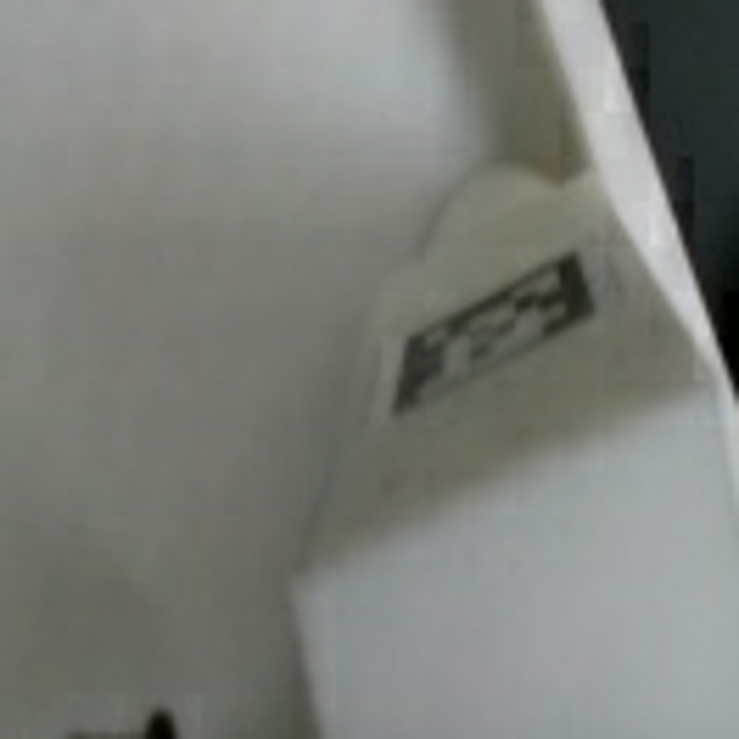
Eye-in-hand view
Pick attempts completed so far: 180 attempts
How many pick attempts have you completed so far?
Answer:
I have completed 180 pick attempts so far.
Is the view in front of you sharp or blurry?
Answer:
The view is blurry, with soft edges and little fine detail.
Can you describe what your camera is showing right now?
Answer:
I see a blurry close-up of pale, whitish surfaces, including a block-like object with a black-and-white patterned marker on it, and a dark area at the upper right.
Let me know whether the point at (81, 159) is farther from the camera than 10 inches.
Answer:
No.
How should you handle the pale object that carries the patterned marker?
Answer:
Grip it gently by its plain sides, keeping the marker uncovered and unscratched.
